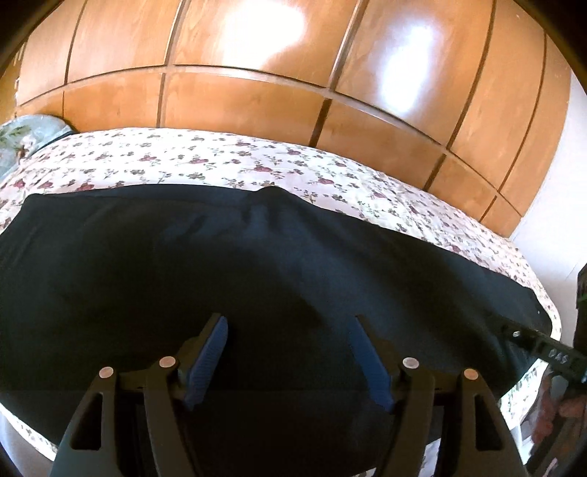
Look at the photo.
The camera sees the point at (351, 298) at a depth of 5.9 inches.
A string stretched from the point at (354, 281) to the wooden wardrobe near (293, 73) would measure 19.4 inches.
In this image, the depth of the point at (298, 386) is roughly 3.9 inches.
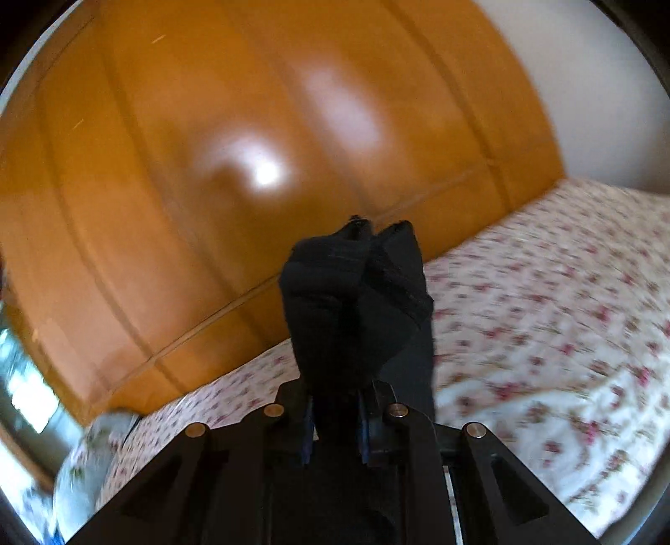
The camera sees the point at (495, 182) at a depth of 22.8 inches.
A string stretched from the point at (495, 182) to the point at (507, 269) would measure 13.2 inches.
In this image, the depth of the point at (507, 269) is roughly 16.4 inches.
